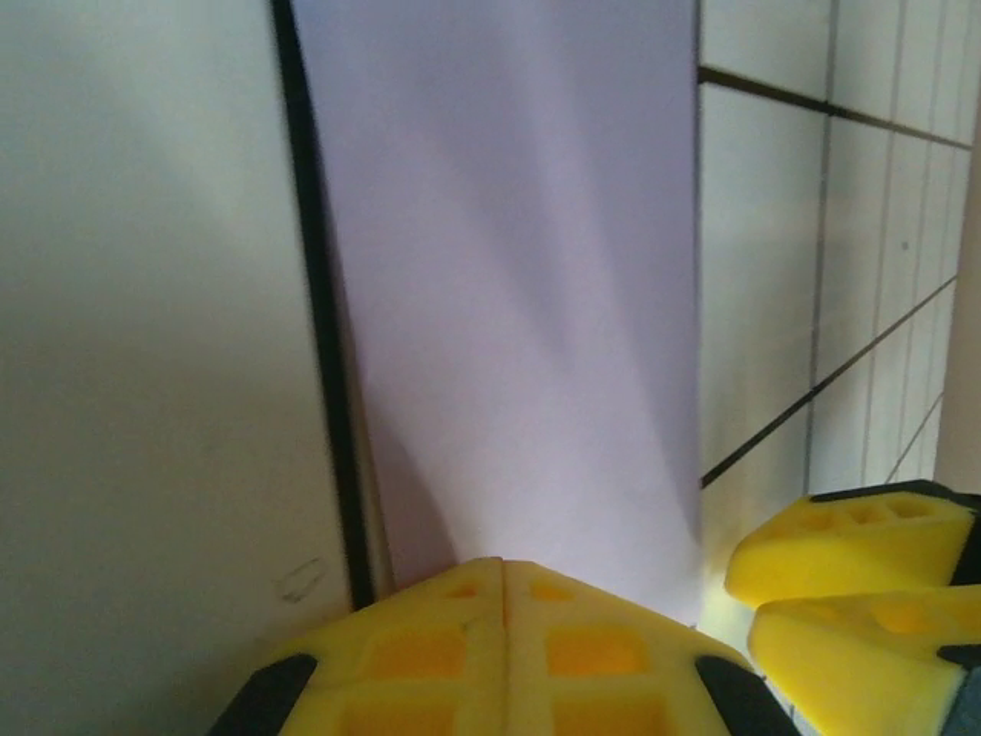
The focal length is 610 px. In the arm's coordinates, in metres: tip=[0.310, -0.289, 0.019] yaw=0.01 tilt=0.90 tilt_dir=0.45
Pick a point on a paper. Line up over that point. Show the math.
Paper: pixel (506, 276)
Going straight down, the gripper lands at: (470, 581)
Error right in the image ≈ 0.006 m
Error up in the image ≈ 0.048 m
Image right, in the arm's axes = (cos(yaw), sin(yaw)) = (cos(0.01), sin(0.01)) = (1.000, 0.010)
Image up, in the arm's axes = (-sin(yaw), cos(yaw)) = (-0.010, 1.000)
Move = error right × image right + error up × image up = 0.006 × (1.000, 0.010) + 0.048 × (-0.010, 1.000) = (0.006, 0.048) m
Target = tip + move = (0.310, -0.289) + (0.006, 0.048) = (0.316, -0.241) m
Distance to move = √(0.006² + 0.048²) = 0.048 m
Lined up before the move (within 0.02 m)? 0.048 ≥ 0.02, so no
